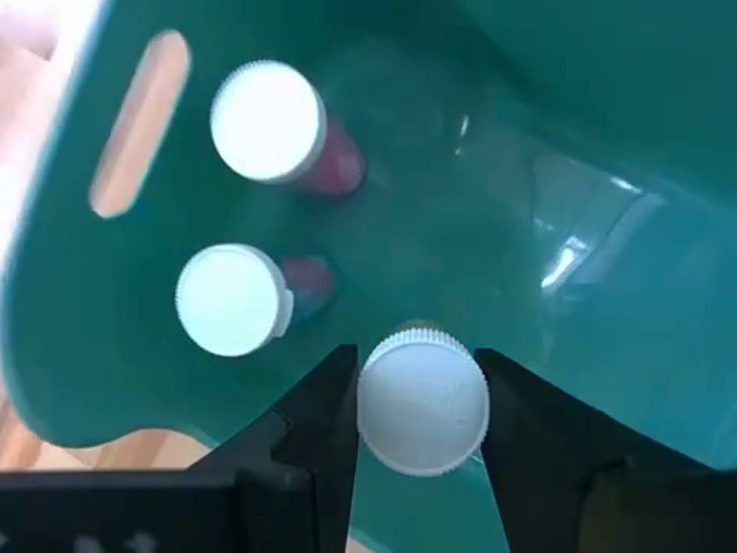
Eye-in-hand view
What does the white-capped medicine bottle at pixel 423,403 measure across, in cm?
Approximately 2.7 centimeters.
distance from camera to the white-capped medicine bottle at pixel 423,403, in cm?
Approximately 9.7 centimeters.
